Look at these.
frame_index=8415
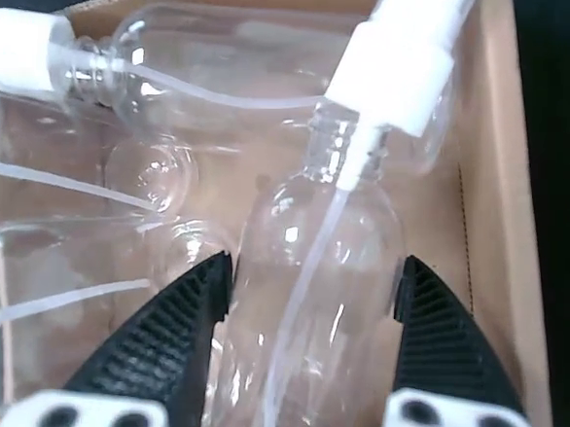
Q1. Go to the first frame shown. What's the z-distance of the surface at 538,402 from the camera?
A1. 3.6 in

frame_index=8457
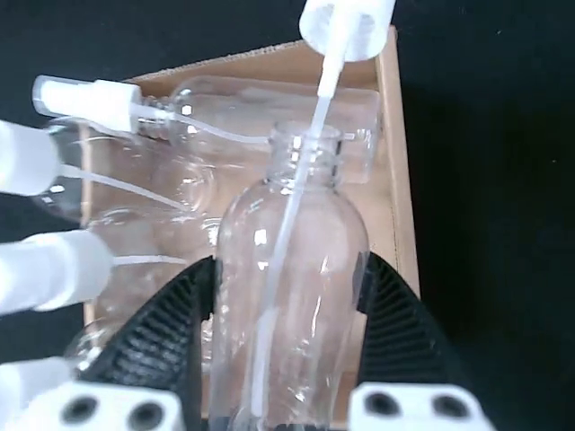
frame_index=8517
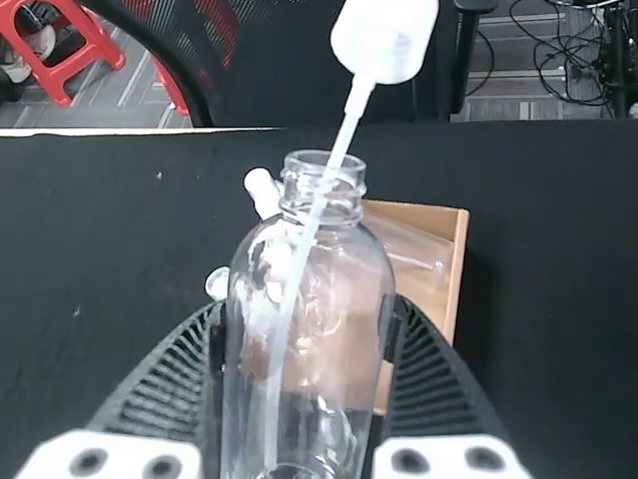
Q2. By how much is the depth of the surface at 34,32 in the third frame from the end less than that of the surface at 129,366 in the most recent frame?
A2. 11.5 in

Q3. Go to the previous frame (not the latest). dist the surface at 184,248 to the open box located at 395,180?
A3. 5.3 in

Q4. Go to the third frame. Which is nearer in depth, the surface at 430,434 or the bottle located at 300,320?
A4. the surface at 430,434

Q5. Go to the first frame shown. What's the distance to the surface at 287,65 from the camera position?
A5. 5.8 in

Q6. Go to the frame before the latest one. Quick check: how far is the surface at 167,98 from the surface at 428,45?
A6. 5.1 in

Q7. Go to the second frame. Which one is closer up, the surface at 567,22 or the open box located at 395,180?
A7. the open box located at 395,180

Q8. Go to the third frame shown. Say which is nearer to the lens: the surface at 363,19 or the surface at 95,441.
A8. the surface at 95,441

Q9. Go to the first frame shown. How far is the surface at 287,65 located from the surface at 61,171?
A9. 3.6 in

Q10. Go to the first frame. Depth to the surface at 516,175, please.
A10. 3.6 in

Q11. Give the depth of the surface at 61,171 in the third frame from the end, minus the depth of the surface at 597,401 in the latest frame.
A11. -5.5 in

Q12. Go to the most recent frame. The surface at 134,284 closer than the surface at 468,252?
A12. no

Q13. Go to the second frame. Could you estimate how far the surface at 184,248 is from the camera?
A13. 9.3 in

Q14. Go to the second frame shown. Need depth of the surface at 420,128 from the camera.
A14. 7.8 in

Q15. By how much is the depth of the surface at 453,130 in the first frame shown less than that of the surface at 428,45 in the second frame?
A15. 2.4 in

